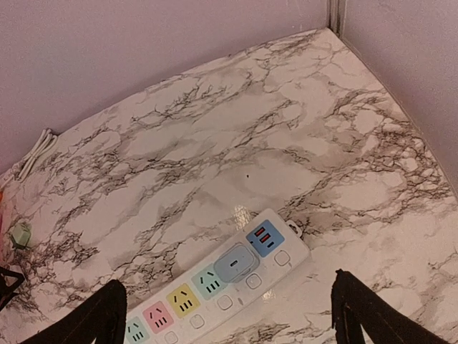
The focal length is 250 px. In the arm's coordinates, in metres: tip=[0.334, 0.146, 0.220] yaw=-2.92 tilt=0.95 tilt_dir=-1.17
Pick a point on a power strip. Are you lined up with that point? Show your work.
Power strip: at (212, 292)
Going straight down, the gripper lands at: (265, 290)
Gap right in the image ≈ -0.061 m
Gap up in the image ≈ 0.001 m
Image right, in the arm's axes = (cos(yaw), sin(yaw)) = (cos(-2.92), sin(-2.92)) = (-0.976, -0.220)
Image up, in the arm's axes = (-sin(yaw), cos(yaw)) = (0.220, -0.976)
Move = gap right × image right + gap up × image up = -0.061 × (-0.976, -0.220) + 0.001 × (0.220, -0.976) = (0.060, 0.012) m
New position = tip + move = (0.334, 0.146) + (0.060, 0.012) = (0.394, 0.158) m
Length of the move = √(0.060² + 0.012²) = 0.061 m
Lined up (within 0.02 m)? 0.061 ≥ 0.02, so no
